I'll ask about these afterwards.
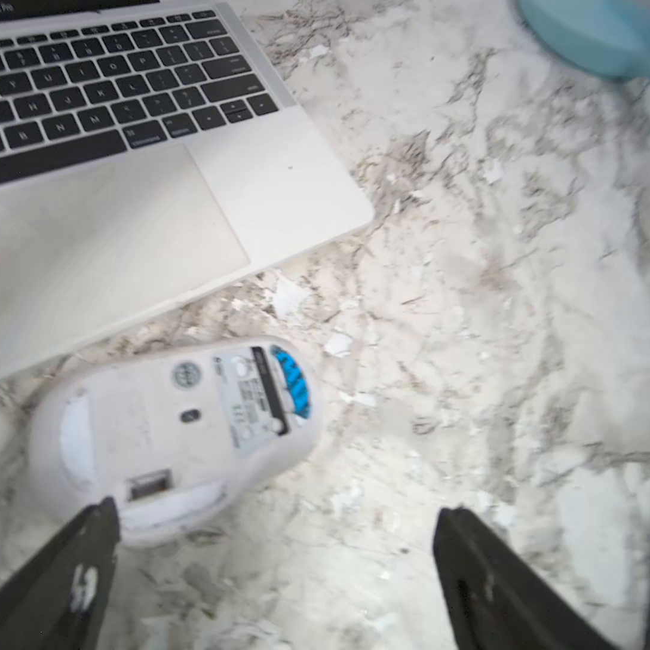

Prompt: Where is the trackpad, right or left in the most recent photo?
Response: Left.

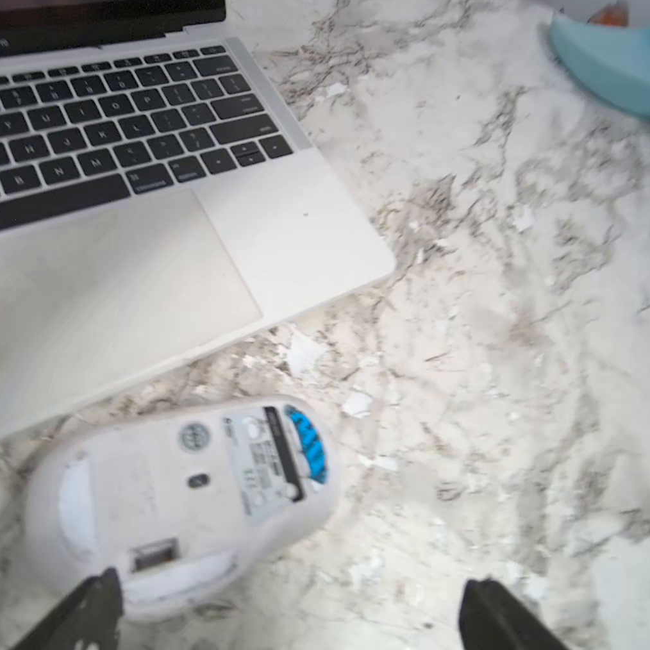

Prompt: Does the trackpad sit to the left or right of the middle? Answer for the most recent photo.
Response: Left.

